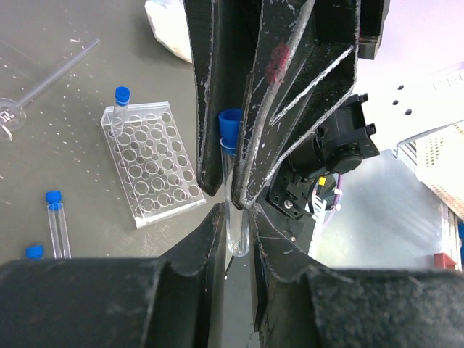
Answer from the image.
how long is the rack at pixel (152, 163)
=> 13.6 centimeters
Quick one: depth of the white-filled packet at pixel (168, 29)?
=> 38.5 centimeters
